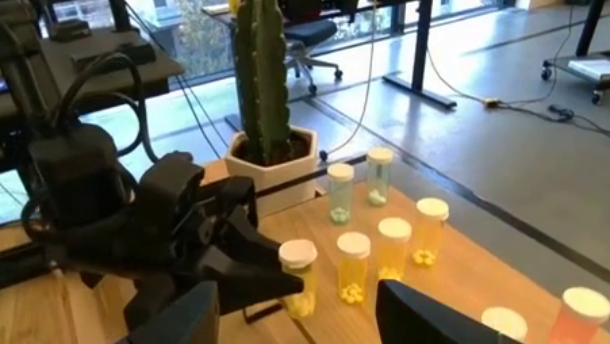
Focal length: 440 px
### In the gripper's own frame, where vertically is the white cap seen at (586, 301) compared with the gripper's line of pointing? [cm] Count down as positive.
9.0

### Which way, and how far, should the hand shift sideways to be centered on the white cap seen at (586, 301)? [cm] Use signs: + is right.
19.6

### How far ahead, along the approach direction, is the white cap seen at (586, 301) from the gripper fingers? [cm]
14.6

